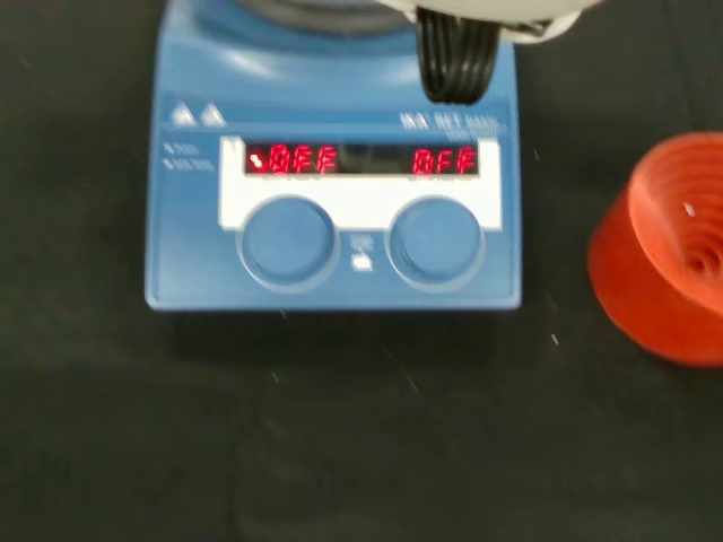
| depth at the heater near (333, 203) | 30.1 centimeters |
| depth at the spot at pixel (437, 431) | 29.5 centimeters |
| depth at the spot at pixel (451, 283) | 29.4 centimeters |
